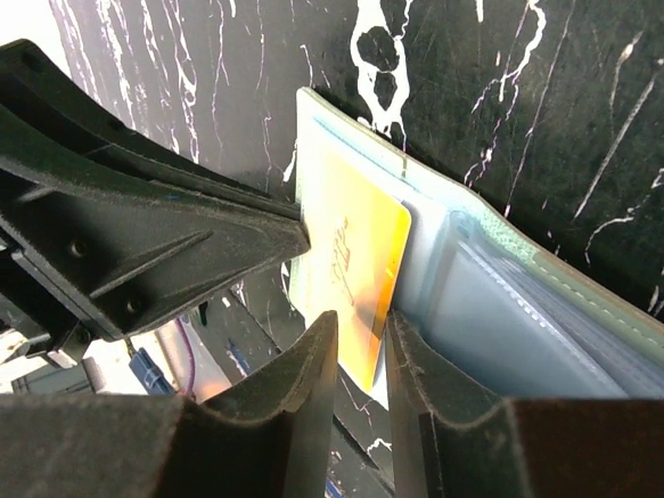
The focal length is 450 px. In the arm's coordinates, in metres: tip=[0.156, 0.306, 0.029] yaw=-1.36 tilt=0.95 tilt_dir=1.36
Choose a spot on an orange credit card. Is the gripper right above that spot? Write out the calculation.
Orange credit card: pixel (358, 225)
Going straight down, the gripper lands at: (376, 315)
Gap right in the picture ≈ -0.011 m
Gap up in the picture ≈ 0.030 m
Picture right, in the arm's axes = (cos(yaw), sin(yaw)) = (cos(-1.36), sin(-1.36)) = (0.209, -0.978)
Picture up, in the arm's axes = (-sin(yaw), cos(yaw)) = (0.978, 0.209)
Move = gap right × picture right + gap up × picture up = -0.011 × (0.209, -0.978) + 0.030 × (0.978, 0.209) = (0.027, 0.017) m
Goal = tip + move = (0.156, 0.306) + (0.027, 0.017) = (0.183, 0.323) m
Distance to move = √(0.027² + 0.017²) = 0.032 m
Lined up (within 0.02 m)? 0.032 ≥ 0.02, so no
